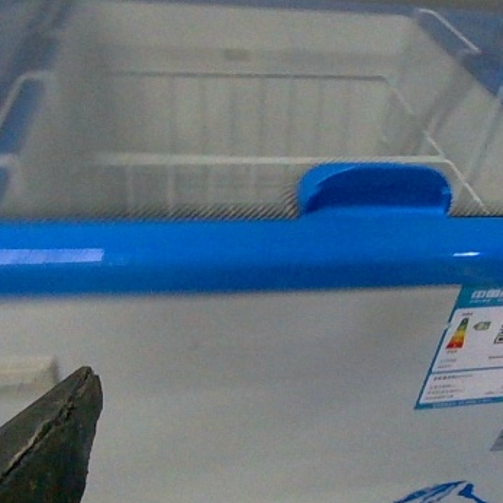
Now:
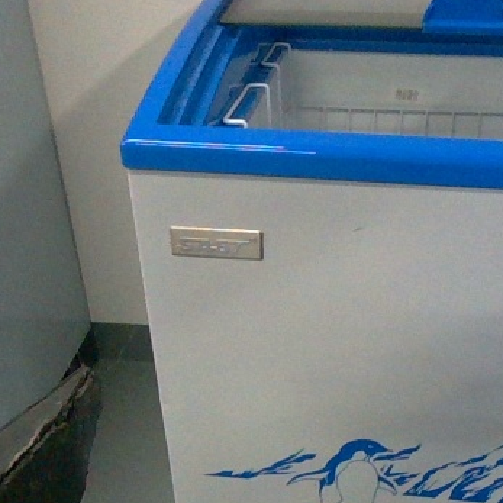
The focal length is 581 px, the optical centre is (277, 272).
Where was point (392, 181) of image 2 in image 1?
[239, 288]
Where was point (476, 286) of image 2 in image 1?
[351, 385]
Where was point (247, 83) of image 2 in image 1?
[19, 73]
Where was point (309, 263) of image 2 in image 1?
[132, 384]
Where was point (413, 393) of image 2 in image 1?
[279, 490]
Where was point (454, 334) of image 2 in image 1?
[326, 432]
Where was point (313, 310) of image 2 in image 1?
[145, 432]
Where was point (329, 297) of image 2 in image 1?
[165, 417]
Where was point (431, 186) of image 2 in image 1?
[293, 288]
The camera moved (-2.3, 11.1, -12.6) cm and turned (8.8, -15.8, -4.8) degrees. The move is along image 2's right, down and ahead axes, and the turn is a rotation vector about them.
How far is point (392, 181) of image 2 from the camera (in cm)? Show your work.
Match in image 1: (239, 288)
Lens distortion: small
Without the rotation = (239, 288) rotated by (-8.8, 15.8, 4.8) degrees = (397, 384)
Parallax in y = 384 − 181 = 203 px
Pixels from centre = 384 − 272 = 112 px
Depth = (focal length × move down − pixels from centre × move ahead) ÷ parallax = (581 × 11.1 − 112 × (-12.6)) ÷ 203 = (6449.1 − (-1411.2)) ÷ 203 = 7860.3 ÷ 203 = 38.7 cm
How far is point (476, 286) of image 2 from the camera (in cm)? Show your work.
Match in image 1: (351, 385)
Lens distortion: small
Without the rotation = (351, 385) rotated by (-8.8, 15.8, 4.8) degrees = (517, 509)
Parallax in y = 509 − 286 = 223 px
Pixels from centre = 509 − 272 = 237 px
Depth = (focal length × move down − pixels from centre × move ahead) ÷ parallax = (581 × 11.1 − 237 × (-12.6)) ÷ 223 = (6449.1 − (-2986.2)) ÷ 223 = 9435.3 ÷ 223 = 42.3 cm
